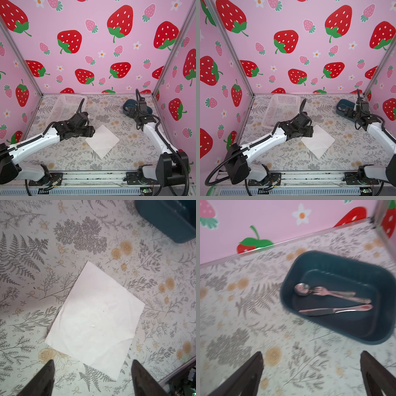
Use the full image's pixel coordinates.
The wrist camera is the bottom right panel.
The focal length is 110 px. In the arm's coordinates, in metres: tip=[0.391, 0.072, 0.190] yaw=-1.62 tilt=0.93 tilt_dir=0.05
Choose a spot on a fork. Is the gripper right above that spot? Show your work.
Fork: at (319, 290)
Going straight down, the gripper lands at: (321, 354)
Gap right in the image ≈ 0.003 m
Gap up in the image ≈ 0.148 m
Image right, in the arm's axes = (cos(yaw), sin(yaw)) = (cos(-1.62), sin(-1.62)) = (-0.049, -0.999)
Image up, in the arm's axes = (-sin(yaw), cos(yaw)) = (0.999, -0.049)
Move = gap right * image right + gap up * image up = 0.003 * (-0.049, -0.999) + 0.148 * (0.999, -0.049) = (0.148, -0.010) m
Goal = tip + move = (0.391, 0.072) + (0.148, -0.010) = (0.539, 0.062) m
Distance to move = sqrt(0.148^2 + (-0.010)^2) = 0.148 m
Lined up (within 0.02 m)? 0.148 >= 0.02, so no
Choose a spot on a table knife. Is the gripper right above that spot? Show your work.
Table knife: at (326, 311)
Going straight down, the gripper lands at: (321, 354)
Gap right in the image ≈ 0.019 m
Gap up in the image ≈ 0.094 m
Image right, in the arm's axes = (cos(yaw), sin(yaw)) = (cos(-1.62), sin(-1.62)) = (-0.049, -0.999)
Image up, in the arm's axes = (-sin(yaw), cos(yaw)) = (0.999, -0.049)
Move = gap right * image right + gap up * image up = 0.019 * (-0.049, -0.999) + 0.094 * (0.999, -0.049) = (0.093, -0.024) m
Goal = tip + move = (0.391, 0.072) + (0.093, -0.024) = (0.484, 0.048) m
Distance to move = sqrt(0.093^2 + (-0.024)^2) = 0.096 m
Lined up (within 0.02 m)? 0.096 >= 0.02, so no
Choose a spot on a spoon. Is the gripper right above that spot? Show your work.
Spoon: at (301, 289)
Going straight down, the gripper lands at: (321, 354)
Gap right in the image ≈ -0.045 m
Gap up in the image ≈ 0.152 m
Image right, in the arm's axes = (cos(yaw), sin(yaw)) = (cos(-1.62), sin(-1.62)) = (-0.049, -0.999)
Image up, in the arm's axes = (-sin(yaw), cos(yaw)) = (0.999, -0.049)
Move = gap right * image right + gap up * image up = -0.045 * (-0.049, -0.999) + 0.152 * (0.999, -0.049) = (0.154, 0.038) m
Goal = tip + move = (0.391, 0.072) + (0.154, 0.038) = (0.545, 0.110) m
Distance to move = sqrt(0.154^2 + 0.038^2) = 0.159 m
Lined up (within 0.02 m)? 0.159 >= 0.02, so no
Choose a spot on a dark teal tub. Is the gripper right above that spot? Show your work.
Dark teal tub: at (343, 261)
Going straight down, the gripper lands at: (321, 354)
Gap right in the image ≈ 0.068 m
Gap up in the image ≈ 0.196 m
Image right, in the arm's axes = (cos(yaw), sin(yaw)) = (cos(-1.62), sin(-1.62)) = (-0.049, -0.999)
Image up, in the arm's axes = (-sin(yaw), cos(yaw)) = (0.999, -0.049)
Move = gap right * image right + gap up * image up = 0.068 * (-0.049, -0.999) + 0.196 * (0.999, -0.049) = (0.192, -0.078) m
Goal = tip + move = (0.391, 0.072) + (0.192, -0.078) = (0.583, -0.006) m
Distance to move = sqrt(0.192^2 + (-0.078)^2) = 0.207 m
Lined up (within 0.02 m)? 0.207 >= 0.02, so no
